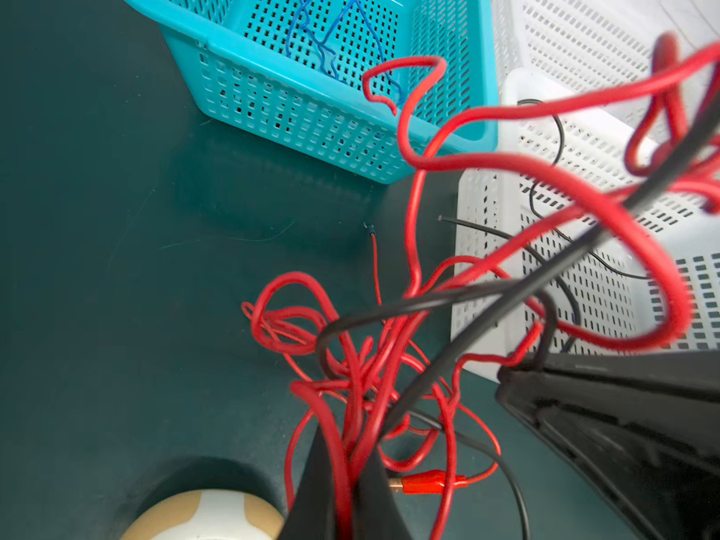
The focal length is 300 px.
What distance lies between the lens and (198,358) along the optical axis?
0.199 m

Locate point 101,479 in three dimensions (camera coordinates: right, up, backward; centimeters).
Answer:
(-14.6, -11.0, -16.3)

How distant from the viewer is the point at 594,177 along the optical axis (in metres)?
0.340

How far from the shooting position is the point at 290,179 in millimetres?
268

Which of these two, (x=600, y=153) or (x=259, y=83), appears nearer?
(x=259, y=83)

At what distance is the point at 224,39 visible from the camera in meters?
0.156

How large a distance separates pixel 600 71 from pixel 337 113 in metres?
0.513

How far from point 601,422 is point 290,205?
231mm

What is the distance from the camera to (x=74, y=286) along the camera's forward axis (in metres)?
0.181

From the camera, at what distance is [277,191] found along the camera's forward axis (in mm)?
260

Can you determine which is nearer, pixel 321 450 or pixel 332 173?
pixel 321 450

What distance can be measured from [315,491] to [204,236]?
0.672ft

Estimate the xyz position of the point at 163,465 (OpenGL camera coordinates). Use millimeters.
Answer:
(-118, -109, -176)

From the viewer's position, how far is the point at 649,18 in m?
0.442

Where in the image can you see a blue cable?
(322, 47)

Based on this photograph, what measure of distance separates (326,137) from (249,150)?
2.86 inches

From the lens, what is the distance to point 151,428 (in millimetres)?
178

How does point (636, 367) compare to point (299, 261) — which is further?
point (299, 261)
